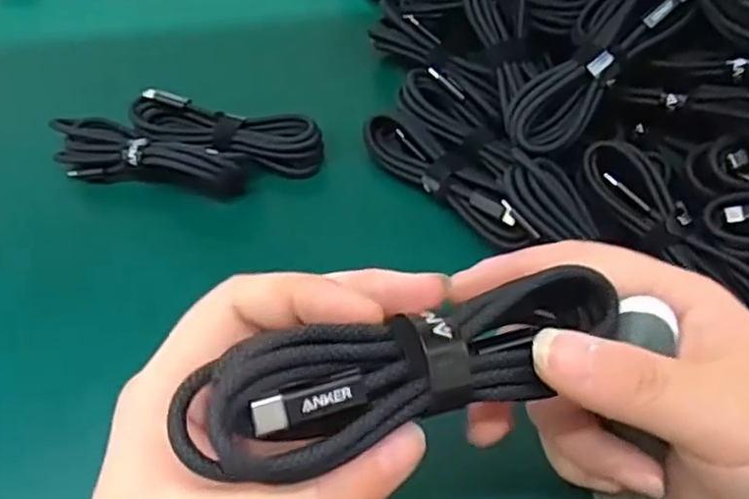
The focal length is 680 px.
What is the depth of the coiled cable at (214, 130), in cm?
38.4
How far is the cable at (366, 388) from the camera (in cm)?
16.6
